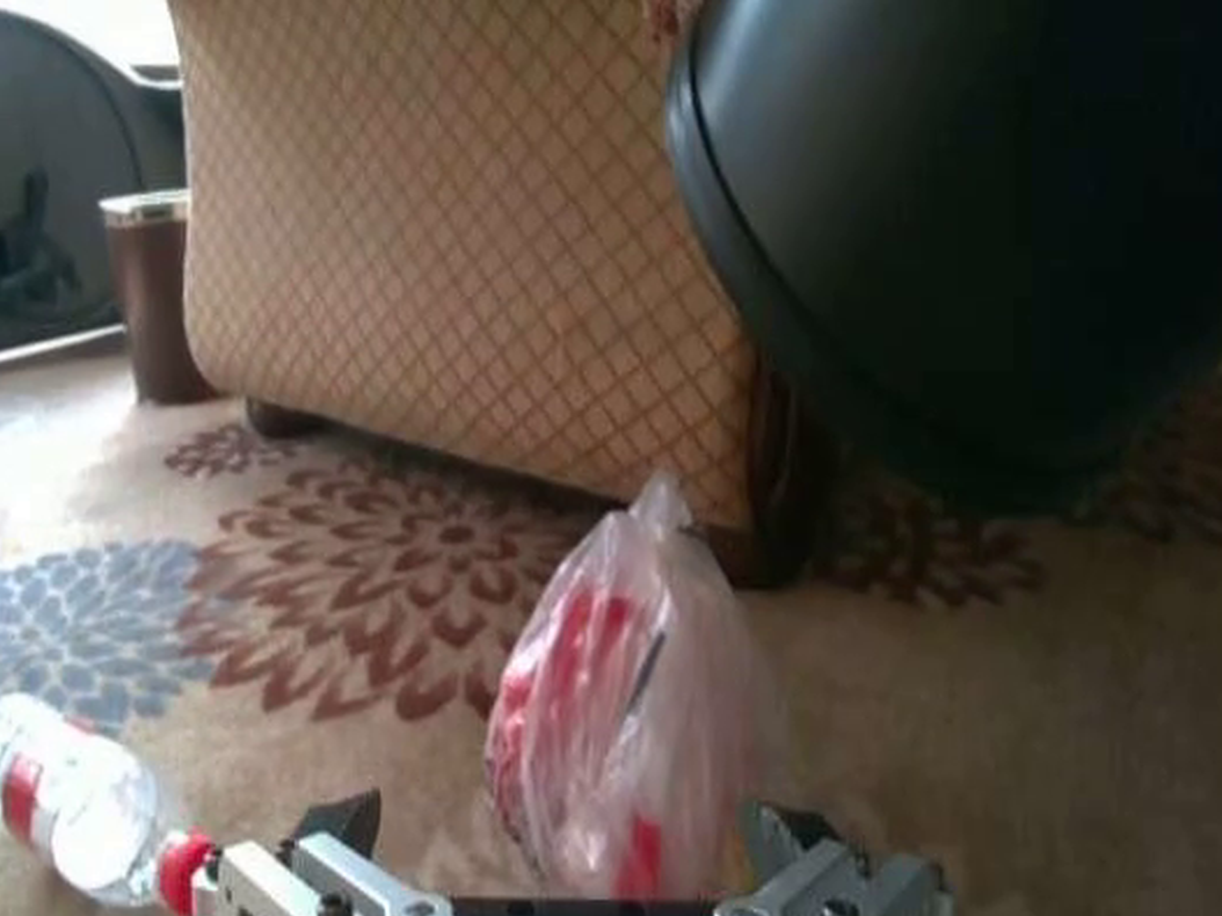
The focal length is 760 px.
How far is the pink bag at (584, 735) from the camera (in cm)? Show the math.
Physical span ≈ 13.4 cm
Edge pixels: (490, 786), (754, 645)
Span in the image = √((754 - 490)² + (786 - 645)²) = 299 px
Distance from the camera = focal length × physical span / span in the image = 760 × 13.4 / 299 = 34.1 cm
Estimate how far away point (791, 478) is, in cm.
61.5
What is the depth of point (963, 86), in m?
0.234
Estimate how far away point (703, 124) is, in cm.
31.2
